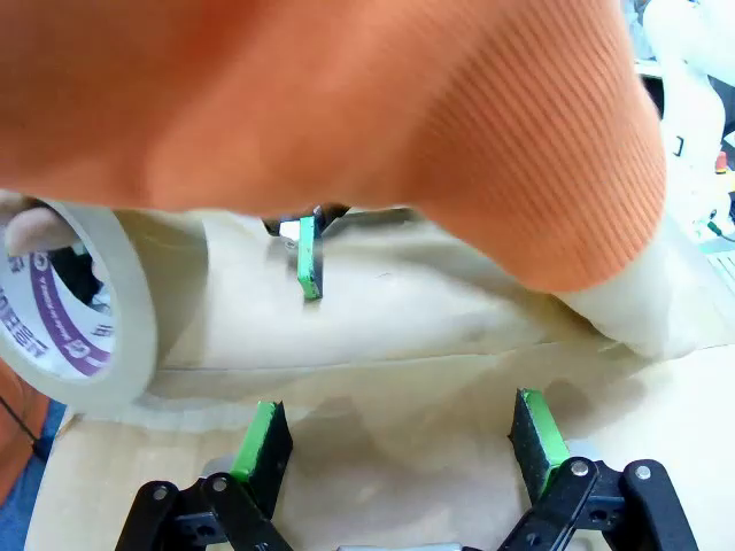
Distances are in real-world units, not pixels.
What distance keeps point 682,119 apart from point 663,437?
1.734ft

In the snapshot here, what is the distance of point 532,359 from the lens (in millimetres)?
284

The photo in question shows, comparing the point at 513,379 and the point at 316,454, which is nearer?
the point at 316,454

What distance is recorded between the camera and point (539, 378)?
0.271 m

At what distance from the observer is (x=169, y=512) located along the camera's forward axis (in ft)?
0.326

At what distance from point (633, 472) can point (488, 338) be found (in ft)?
0.654

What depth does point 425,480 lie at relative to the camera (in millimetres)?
224

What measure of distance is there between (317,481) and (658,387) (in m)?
0.241

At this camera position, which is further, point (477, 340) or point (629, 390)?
point (477, 340)

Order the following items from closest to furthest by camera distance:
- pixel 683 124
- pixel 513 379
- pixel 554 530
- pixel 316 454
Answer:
pixel 554 530 < pixel 316 454 < pixel 513 379 < pixel 683 124

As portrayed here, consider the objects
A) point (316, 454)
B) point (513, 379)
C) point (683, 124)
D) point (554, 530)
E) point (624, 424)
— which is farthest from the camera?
point (683, 124)

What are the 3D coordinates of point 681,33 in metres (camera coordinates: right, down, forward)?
(0.463, -0.366, 0.406)

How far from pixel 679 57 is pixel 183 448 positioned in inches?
30.23

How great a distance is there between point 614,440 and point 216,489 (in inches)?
7.34

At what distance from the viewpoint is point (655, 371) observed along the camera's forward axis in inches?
9.72

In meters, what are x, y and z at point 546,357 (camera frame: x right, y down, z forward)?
(0.130, 0.055, 0.283)

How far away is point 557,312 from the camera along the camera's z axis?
30.0 centimetres

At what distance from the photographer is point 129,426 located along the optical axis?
266 millimetres

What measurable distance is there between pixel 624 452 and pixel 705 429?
0.328 feet

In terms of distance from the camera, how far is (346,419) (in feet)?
0.850

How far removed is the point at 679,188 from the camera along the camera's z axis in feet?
1.738

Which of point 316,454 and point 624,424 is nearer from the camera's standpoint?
point 624,424

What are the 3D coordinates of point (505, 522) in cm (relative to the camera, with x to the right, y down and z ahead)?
(7.7, 13.4, 19.7)
